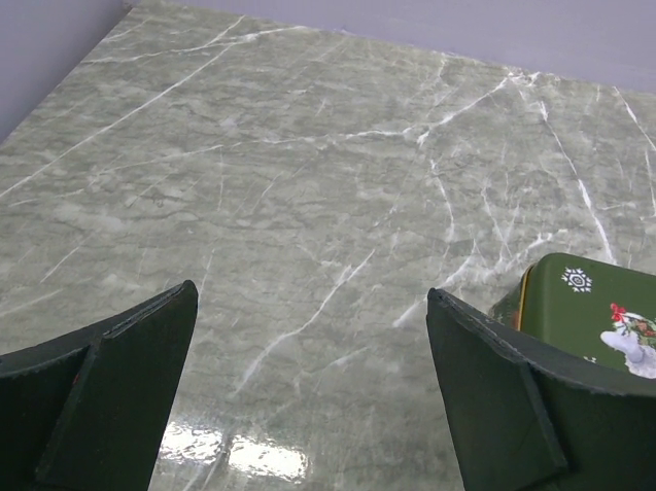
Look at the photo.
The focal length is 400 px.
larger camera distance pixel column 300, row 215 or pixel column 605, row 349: Pixel column 300, row 215.
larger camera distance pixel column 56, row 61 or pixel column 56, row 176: Pixel column 56, row 61.
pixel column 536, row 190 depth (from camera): 33.3 centimeters.
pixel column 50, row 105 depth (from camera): 33.2 centimeters.
